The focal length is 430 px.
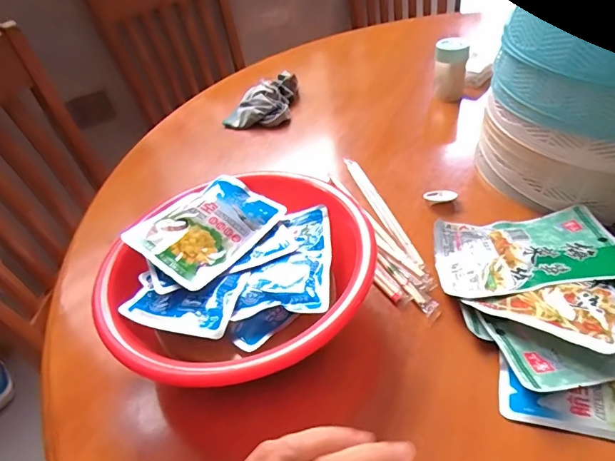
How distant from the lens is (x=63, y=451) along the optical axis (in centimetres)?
32.4

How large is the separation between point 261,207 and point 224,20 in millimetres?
1140

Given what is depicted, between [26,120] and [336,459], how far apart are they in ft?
3.264

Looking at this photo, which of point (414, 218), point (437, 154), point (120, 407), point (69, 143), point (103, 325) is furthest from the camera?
point (69, 143)

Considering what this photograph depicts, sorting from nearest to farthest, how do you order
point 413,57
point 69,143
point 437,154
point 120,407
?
point 120,407
point 437,154
point 413,57
point 69,143

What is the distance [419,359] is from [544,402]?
0.090m

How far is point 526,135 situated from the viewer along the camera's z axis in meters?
0.433

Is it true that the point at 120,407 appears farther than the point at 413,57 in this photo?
No

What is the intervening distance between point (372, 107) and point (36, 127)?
2.497ft

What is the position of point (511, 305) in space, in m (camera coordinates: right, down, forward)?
(0.164, 0.060, 0.344)

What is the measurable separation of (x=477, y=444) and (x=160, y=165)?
0.557 meters

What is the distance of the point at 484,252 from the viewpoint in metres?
0.402

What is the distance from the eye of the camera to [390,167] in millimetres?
562

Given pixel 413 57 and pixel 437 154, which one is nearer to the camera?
pixel 437 154

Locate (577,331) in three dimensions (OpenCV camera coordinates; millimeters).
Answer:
(193, 72, 306)

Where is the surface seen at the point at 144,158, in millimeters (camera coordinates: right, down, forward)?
(-253, -111, 665)

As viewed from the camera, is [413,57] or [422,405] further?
[413,57]

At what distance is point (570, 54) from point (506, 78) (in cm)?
8.0

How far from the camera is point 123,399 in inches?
14.02

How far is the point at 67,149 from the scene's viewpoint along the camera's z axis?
1.144m

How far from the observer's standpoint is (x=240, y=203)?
419 millimetres

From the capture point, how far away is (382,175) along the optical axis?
54.6 cm

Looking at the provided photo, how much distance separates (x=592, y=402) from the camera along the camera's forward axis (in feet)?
0.970
